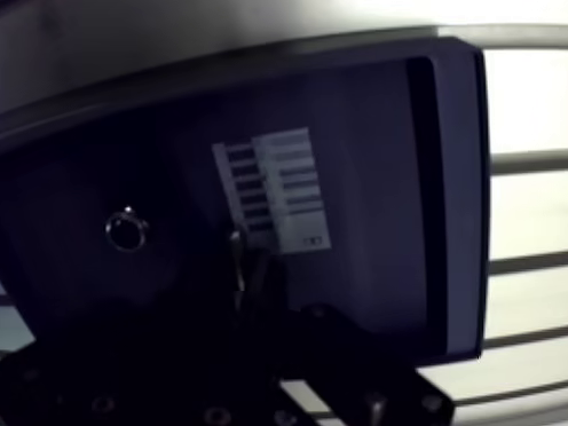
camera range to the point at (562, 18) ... 12.3 centimeters
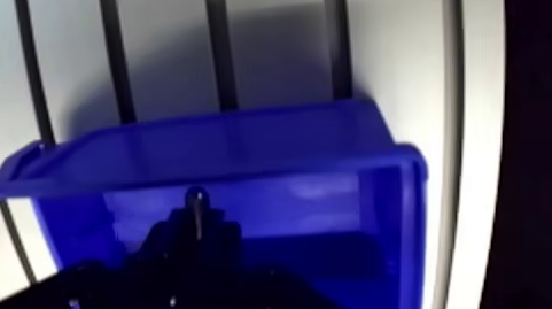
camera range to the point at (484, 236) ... 20.4 centimeters
